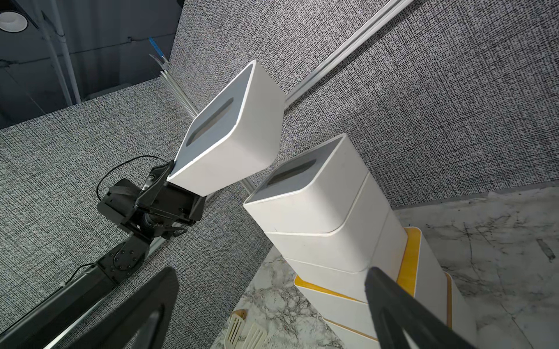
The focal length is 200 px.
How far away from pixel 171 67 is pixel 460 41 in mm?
1034

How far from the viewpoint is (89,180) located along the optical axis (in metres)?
0.685

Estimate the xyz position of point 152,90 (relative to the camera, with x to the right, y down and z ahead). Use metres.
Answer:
(-0.559, -0.343, 0.913)

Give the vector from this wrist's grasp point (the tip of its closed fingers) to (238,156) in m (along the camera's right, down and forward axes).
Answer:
(-0.038, -0.064, 0.118)

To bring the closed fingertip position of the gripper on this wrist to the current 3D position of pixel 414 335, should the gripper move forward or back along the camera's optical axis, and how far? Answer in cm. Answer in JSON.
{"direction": "back", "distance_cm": 3.0}

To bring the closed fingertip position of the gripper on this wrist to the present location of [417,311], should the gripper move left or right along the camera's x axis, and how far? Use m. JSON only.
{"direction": "right", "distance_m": 0.048}

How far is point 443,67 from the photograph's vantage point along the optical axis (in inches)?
17.16

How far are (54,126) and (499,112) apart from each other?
1.278 metres

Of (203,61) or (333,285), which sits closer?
(333,285)

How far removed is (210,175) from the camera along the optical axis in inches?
9.91

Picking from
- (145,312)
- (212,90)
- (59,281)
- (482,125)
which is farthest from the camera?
(212,90)

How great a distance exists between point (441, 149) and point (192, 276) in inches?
36.50

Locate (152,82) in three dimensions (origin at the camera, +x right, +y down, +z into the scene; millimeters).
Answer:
(-568, -384, 922)

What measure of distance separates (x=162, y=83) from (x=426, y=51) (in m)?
1.029

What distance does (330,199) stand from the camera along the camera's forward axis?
0.715 feet

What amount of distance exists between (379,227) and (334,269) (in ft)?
0.259

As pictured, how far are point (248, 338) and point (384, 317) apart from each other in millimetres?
707

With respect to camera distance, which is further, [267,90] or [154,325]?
[267,90]

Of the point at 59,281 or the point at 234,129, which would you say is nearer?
the point at 234,129

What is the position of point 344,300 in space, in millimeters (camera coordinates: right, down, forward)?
(106, 180, 287)

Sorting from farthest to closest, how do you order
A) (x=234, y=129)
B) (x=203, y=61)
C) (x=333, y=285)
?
(x=203, y=61)
(x=333, y=285)
(x=234, y=129)

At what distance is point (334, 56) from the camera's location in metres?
0.508

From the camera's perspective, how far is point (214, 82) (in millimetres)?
823

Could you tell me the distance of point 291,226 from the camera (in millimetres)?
264

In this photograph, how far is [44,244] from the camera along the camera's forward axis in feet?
1.905

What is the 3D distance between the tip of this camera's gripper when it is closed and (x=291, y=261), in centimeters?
26.1

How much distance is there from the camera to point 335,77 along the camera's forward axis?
57.2 centimetres
